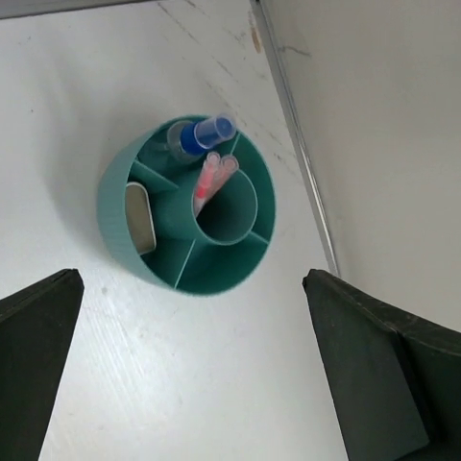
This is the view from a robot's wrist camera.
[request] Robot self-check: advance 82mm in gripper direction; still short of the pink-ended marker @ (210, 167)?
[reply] yep
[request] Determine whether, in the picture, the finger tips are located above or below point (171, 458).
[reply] above
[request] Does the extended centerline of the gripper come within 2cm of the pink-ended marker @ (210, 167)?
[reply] nope
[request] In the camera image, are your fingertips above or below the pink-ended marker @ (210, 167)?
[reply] below
